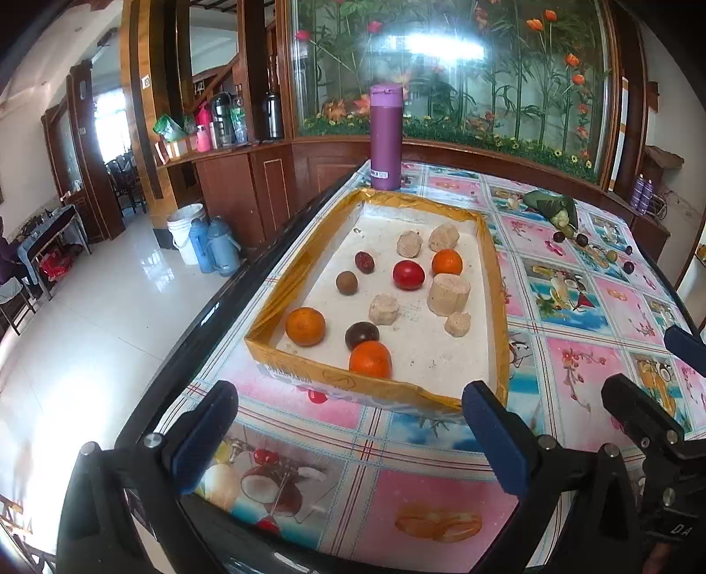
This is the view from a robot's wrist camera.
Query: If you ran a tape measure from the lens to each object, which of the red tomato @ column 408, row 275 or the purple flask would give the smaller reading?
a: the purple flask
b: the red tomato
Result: b
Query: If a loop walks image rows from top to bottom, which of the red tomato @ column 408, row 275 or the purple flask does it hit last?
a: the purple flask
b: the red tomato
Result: b
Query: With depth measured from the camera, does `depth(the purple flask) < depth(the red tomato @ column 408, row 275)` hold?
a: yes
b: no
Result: b
